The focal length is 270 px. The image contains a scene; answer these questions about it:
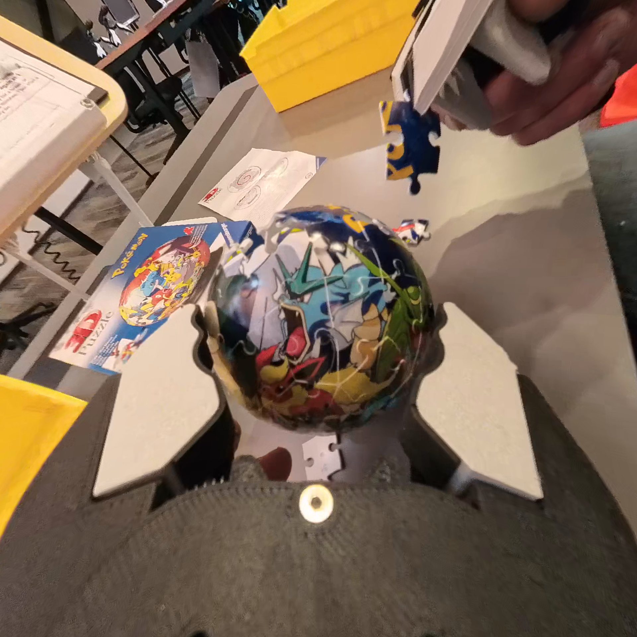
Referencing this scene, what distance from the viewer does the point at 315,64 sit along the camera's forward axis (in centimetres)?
44.6

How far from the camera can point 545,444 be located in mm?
62

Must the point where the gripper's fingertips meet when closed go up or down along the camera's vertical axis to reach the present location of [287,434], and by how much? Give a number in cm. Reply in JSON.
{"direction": "down", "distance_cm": 10.0}

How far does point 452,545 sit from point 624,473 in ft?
0.52

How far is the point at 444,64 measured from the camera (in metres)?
0.10

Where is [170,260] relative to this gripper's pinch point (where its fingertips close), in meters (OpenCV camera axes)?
(-0.170, -0.056, 0.162)

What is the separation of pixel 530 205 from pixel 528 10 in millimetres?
146

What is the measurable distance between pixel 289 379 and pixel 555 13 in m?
0.19

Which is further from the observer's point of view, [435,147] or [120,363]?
[120,363]

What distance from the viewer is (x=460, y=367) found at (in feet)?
0.27

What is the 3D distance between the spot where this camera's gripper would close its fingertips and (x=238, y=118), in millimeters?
679

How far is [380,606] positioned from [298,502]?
0.02m

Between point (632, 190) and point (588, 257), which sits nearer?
point (588, 257)

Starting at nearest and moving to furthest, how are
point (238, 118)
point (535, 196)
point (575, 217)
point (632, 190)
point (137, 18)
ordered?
point (575, 217), point (535, 196), point (632, 190), point (238, 118), point (137, 18)

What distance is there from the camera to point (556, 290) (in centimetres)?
18.1

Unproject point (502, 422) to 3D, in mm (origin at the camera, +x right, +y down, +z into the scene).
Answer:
(46, 26, 67)

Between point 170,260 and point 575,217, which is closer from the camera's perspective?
point 575,217

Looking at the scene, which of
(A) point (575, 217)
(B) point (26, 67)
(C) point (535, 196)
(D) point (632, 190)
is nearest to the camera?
(A) point (575, 217)

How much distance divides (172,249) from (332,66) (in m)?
0.41

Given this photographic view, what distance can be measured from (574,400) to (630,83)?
60.34 inches

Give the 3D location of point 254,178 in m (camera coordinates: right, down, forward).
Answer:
(-0.104, -0.228, 0.437)

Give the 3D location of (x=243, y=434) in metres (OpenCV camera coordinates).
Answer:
(-0.063, 0.097, 0.223)

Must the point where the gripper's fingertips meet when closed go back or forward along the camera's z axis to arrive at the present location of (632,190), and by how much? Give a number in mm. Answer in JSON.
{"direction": "forward", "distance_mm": 99}

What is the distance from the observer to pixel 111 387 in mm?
77

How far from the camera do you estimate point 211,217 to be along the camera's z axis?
42.6 cm

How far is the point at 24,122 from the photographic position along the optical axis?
27.5 centimetres

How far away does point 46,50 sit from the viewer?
0.31 metres
